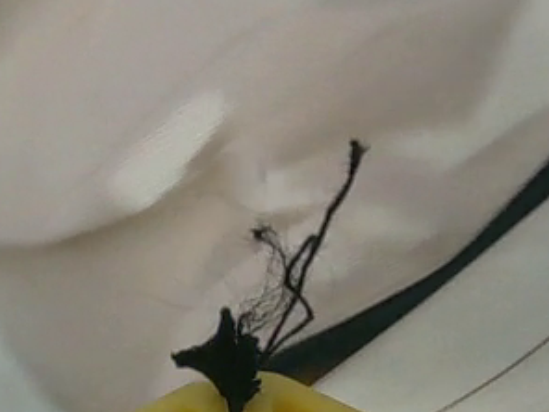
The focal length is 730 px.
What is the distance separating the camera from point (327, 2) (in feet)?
0.58

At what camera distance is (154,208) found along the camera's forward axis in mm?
200

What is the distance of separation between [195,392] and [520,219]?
94 millimetres

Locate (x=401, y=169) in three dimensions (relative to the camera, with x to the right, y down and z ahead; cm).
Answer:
(2.9, -0.8, 16.8)

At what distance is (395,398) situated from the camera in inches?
6.72

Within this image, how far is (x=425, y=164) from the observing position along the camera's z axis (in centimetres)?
16.5

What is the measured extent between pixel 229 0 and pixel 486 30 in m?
0.07

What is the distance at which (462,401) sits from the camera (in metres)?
0.16

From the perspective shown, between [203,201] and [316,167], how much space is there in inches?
1.35

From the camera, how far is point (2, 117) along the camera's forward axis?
0.809 feet

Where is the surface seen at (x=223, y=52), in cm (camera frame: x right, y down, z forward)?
(-1.4, -4.1, 19.1)

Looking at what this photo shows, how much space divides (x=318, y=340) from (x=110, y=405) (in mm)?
72

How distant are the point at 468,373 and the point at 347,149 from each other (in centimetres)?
5.6

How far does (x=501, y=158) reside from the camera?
0.16 meters

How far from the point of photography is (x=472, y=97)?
159 millimetres

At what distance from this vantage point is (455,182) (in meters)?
0.16

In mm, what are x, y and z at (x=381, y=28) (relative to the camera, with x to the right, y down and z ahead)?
(25, -41, 168)
